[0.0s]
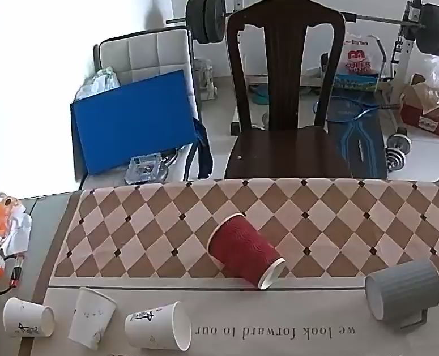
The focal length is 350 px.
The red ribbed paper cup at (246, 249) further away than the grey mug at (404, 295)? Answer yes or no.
Yes.

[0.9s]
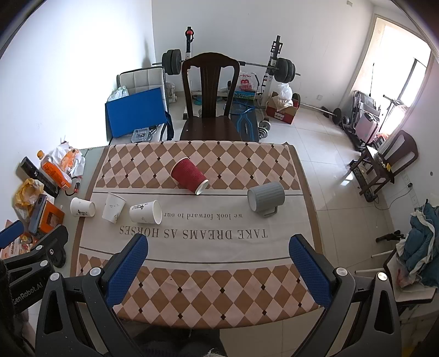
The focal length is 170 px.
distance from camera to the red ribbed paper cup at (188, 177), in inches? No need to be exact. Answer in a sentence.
Seen from the camera, the red ribbed paper cup at (188, 177) lies at a depth of 21 inches.

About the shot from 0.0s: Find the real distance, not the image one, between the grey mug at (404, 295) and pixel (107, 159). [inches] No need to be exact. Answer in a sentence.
From the grey mug at (404, 295) to pixel (107, 159) it is 45 inches.

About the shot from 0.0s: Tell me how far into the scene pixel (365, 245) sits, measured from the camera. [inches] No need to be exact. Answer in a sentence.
Relative to the camera, pixel (365, 245) sits at a depth of 23 inches.

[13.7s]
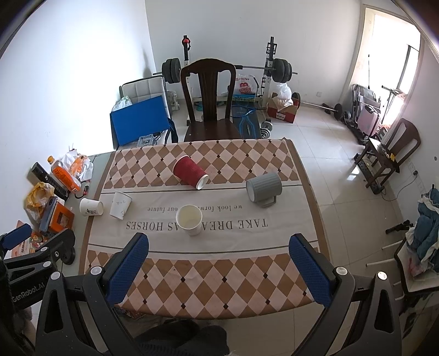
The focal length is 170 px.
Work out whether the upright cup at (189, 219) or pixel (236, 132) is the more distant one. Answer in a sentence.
Measured from the camera, the farther of the upright cup at (189, 219) and pixel (236, 132) is pixel (236, 132).

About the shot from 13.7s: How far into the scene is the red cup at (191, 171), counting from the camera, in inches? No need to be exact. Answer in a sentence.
Along the camera's viewing axis, the red cup at (191, 171) is 23 inches out.

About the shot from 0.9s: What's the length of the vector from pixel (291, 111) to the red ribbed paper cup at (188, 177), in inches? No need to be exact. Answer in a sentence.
The real-world distance between pixel (291, 111) and the red ribbed paper cup at (188, 177) is approximately 76 inches.

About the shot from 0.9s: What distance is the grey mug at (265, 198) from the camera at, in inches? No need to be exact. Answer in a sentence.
The grey mug at (265, 198) appears at a camera distance of 20 inches.

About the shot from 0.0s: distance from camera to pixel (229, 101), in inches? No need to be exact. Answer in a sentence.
From the look of it, pixel (229, 101) is 95 inches from the camera.

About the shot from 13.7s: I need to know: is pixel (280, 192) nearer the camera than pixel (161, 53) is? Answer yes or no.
Yes.

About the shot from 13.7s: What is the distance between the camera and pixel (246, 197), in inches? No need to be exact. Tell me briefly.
Pixel (246, 197) appears at a camera distance of 23 inches.

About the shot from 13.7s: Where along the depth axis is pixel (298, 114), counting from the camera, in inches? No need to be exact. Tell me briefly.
Looking through the camera, pixel (298, 114) is about 86 inches away.

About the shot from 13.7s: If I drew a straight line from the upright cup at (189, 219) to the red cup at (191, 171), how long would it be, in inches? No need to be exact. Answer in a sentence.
The red cup at (191, 171) lies at a distance from the upright cup at (189, 219) of about 7 inches.

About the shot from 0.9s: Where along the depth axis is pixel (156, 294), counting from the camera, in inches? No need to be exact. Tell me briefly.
Pixel (156, 294) has a depth from the camera of 16 inches.

